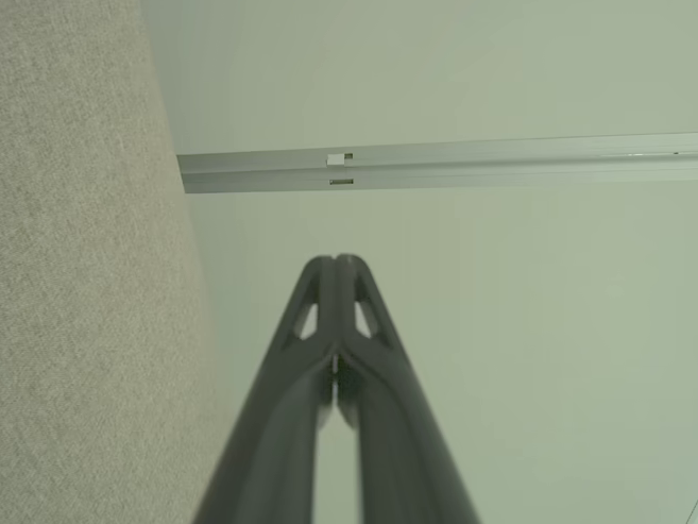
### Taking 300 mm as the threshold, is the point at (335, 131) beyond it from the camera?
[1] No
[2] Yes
[2]

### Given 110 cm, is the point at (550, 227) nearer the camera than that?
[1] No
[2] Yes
[2]

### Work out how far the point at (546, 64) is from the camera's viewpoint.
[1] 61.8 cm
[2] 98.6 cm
[1]

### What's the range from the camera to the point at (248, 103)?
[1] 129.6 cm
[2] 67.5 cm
[2]

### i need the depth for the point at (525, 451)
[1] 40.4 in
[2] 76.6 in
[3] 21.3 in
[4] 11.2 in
[1]

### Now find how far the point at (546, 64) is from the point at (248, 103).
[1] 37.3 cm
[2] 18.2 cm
[1]

